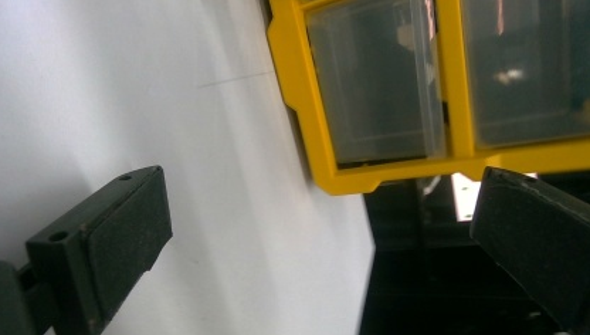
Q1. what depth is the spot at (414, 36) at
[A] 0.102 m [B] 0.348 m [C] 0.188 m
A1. C

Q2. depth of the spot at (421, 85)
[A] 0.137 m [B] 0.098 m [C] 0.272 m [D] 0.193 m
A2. D

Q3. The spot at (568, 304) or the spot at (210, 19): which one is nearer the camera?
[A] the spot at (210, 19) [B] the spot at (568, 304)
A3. B

